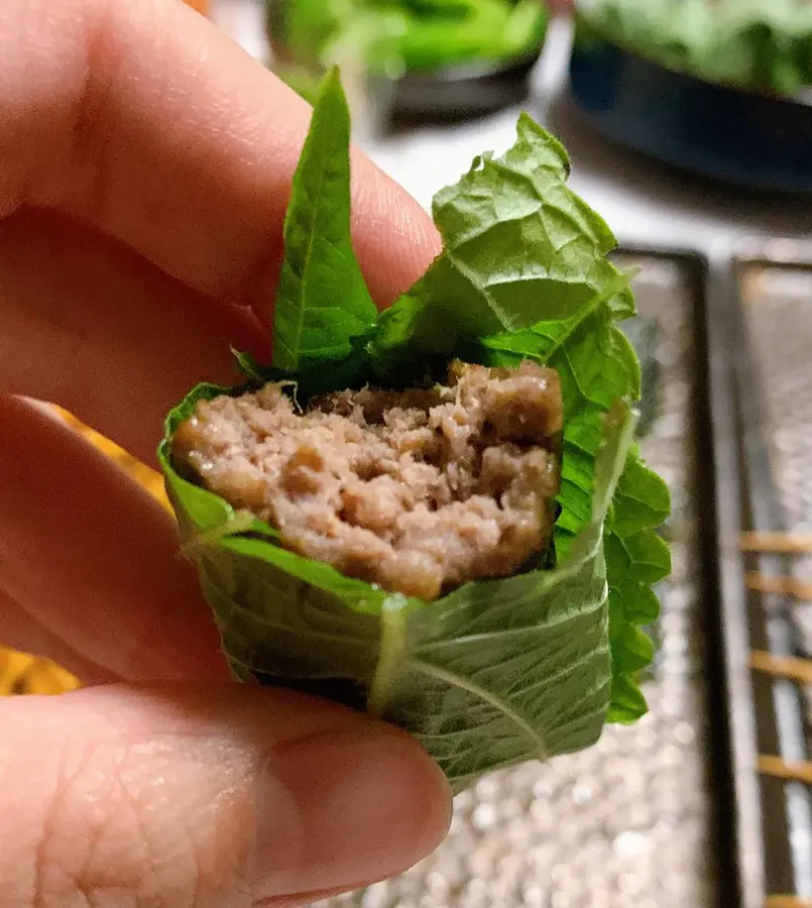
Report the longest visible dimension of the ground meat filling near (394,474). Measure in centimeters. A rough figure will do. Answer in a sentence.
I'd guess 3 cm.
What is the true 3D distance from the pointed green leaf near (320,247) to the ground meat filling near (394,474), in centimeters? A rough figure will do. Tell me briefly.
Around 2 cm.
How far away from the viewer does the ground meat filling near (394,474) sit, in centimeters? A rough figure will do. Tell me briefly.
Estimated at 12 cm.
